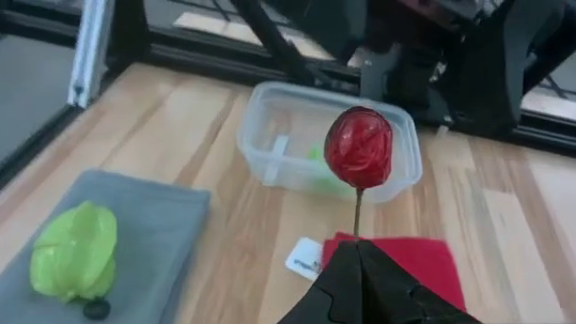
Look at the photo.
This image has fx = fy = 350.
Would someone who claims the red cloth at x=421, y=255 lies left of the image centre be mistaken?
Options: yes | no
yes
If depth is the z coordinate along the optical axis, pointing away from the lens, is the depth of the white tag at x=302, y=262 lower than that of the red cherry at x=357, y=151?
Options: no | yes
no
